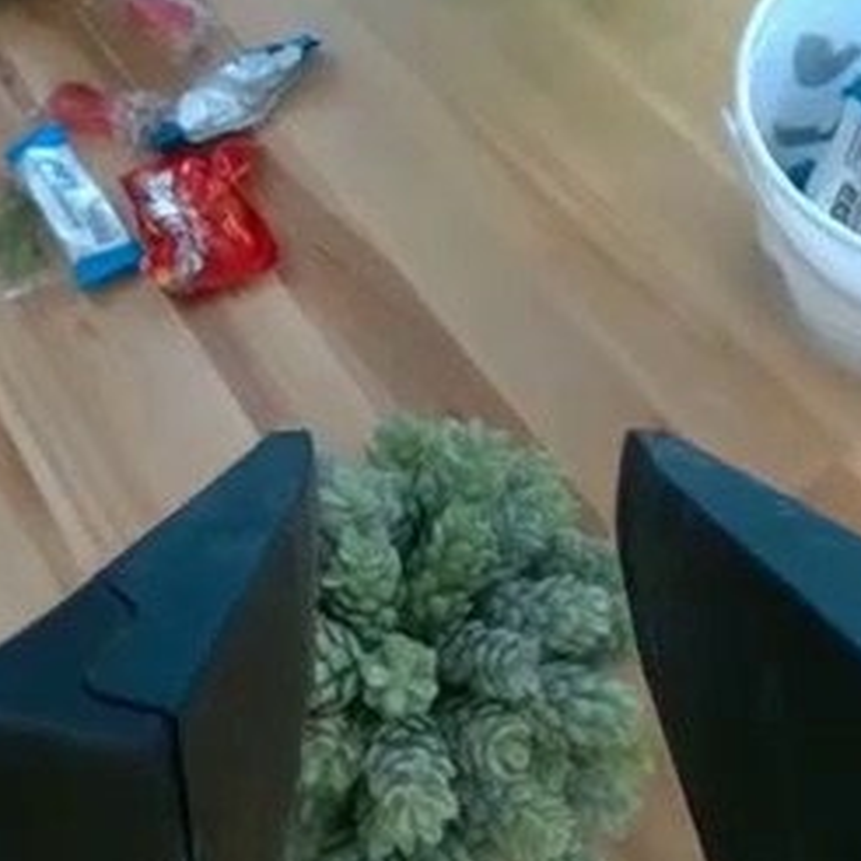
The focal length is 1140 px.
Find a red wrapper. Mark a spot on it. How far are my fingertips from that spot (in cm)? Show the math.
Where the fingertips would meet: pixel (488, 476), depth ≈ 10.9 cm
Red wrapper: pixel (204, 232), depth ≈ 50.2 cm
Forward = object depth - fingertip depth = 50.2 - 10.9 = 39.3 cm
Right of the fingertips ≈ -8.7 cm
Down from the fingertips ≈ -4.1 cm
Straight-line distance = √(forward² + right² + down²) = √(39.3² + (-8.7)² + (-4.1)²) = 40.5 cm
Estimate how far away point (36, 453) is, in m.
0.480
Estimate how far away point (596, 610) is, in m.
0.300
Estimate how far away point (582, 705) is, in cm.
28.9
